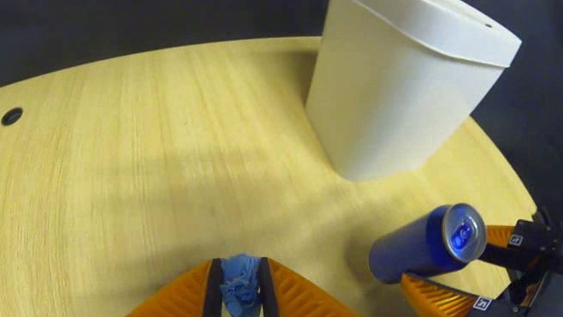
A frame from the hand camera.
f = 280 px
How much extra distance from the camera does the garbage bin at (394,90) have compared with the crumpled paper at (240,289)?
around 4.9 inches
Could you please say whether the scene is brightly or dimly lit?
Brightly lit
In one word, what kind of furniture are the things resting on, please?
Table
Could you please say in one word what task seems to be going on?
Cleaning
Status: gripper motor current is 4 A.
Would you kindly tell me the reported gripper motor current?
4 A
